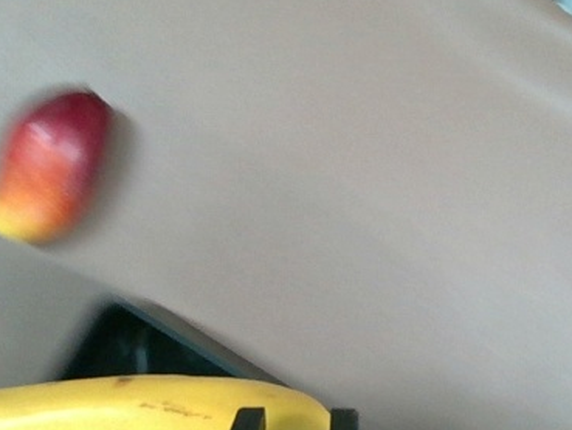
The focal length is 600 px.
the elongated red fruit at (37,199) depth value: 16.3 in
